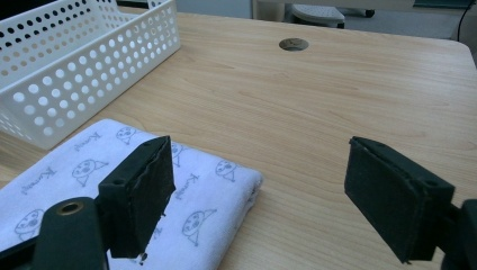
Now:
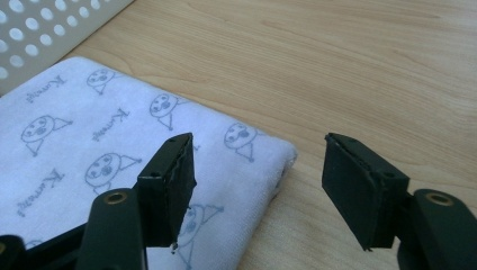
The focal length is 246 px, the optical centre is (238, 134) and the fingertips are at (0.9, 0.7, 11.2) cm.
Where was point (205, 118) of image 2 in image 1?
[201, 158]
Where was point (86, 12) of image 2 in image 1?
[110, 87]
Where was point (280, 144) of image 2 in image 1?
[251, 171]
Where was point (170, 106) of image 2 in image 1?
[177, 151]
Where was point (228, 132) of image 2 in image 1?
[218, 166]
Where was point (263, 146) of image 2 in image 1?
[240, 172]
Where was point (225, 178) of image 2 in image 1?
[216, 192]
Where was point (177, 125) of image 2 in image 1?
[182, 163]
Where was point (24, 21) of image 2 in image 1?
[70, 95]
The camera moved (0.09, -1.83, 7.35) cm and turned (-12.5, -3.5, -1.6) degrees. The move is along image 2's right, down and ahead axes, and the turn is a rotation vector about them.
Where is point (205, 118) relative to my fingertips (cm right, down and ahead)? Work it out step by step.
In image 1: (201, 158)
Lens distortion: small
Corrected for the turn = (201, 158) rotated by (12.5, 3.5, 1.6) degrees = (216, 103)
Disparity in y = 103 - 118 = -15 px
Pixels from centre = 103 - 134 = -31 px
Depth = (focal length · move down - pixels from centre · move ahead) / disparity = (246 · (-1.83) - (-31) · 7.35) / (-15) = (-450.18 - (-227.85)) / (-15) = -222.33 / (-15) = 14.8 cm
Right of the camera = (x - centre x) · depth / focal length = (205 - 238) · 14.8 / 246 = -2.0 cm
Down from the camera = (y - centre y) · depth / focal length = (118 - 134) · 14.8 / 246 = -1.0 cm
From the fingertips = (right, down, depth) - fingertips = (-2.0, -1.0, 14.8) - (0.9, 0.7, 11.2) = (-2.9, -1.7, 3.6) cm
Between the fingers? no
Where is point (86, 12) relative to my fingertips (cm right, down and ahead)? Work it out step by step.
In image 1: (110, 87)
Lens distortion: small
Corrected for the turn = (110, 87) rotated by (12.5, 3.5, 1.6) degrees = (123, 27)
Disparity in x = 123 - 86 = 37 px
Pixels from centre = 123 - 238 = -115 px
Depth = (focal length · move right - pixels from centre · move ahead) / disparity = (246 · 0.09 - (-115) · 7.35) / 37 = (22.14 - (-845.25)) / 37 = 867.39 / 37 = 23.4 cm
Right of the camera ≈ -14.7 cm
Down from the camera ≈ -11.8 cm
From the fingertips = (right, down, depth) - fingertips = (-14.7, -11.8, 23.4) - (0.9, 0.7, 11.2) = (-15.6, -12.5, 12.2) cm
Between the fingers? no
